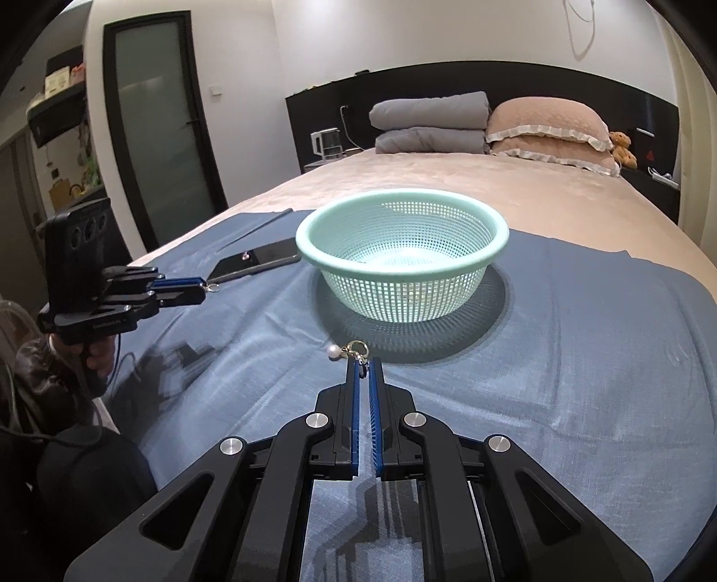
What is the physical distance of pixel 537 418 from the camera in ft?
0.489

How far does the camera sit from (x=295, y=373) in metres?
0.225

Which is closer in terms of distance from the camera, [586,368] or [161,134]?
[586,368]

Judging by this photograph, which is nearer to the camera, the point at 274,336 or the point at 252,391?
the point at 252,391

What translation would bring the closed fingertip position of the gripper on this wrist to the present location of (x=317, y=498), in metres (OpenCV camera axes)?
(-0.025, 0.088, 0.008)

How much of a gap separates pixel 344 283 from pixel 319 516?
17.3 centimetres

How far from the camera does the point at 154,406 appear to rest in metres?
0.208

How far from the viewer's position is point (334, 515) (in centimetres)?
12.6

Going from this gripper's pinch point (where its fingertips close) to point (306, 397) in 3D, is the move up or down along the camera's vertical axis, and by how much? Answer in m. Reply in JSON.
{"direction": "down", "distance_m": 0.041}

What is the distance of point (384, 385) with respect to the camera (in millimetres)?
102

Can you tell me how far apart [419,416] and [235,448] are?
0.057 meters

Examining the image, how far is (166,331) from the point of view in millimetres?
300

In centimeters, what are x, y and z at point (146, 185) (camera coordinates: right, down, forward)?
(-133.1, -71.4, 125.9)

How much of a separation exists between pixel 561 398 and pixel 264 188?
2310 mm

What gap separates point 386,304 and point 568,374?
0.546ft

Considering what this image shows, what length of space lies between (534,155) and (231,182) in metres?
1.955

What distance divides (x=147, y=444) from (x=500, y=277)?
408 millimetres

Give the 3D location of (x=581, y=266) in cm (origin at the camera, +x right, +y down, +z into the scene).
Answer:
(28.9, -4.1, 26.6)

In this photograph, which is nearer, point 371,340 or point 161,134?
point 371,340

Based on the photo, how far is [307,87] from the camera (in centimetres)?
178.0

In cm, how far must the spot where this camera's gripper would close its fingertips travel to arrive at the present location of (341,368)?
9.9

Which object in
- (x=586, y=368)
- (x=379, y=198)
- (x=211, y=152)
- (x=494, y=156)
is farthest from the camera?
(x=211, y=152)

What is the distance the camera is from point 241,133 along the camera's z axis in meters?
1.710

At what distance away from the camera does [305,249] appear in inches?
8.98

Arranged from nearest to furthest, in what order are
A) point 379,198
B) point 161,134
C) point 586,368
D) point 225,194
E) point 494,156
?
point 586,368, point 379,198, point 494,156, point 161,134, point 225,194

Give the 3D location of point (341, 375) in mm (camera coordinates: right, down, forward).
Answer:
(-13, 63, 219)

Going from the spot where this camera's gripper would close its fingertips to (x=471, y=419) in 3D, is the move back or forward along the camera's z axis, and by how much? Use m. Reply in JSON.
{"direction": "forward", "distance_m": 0.036}
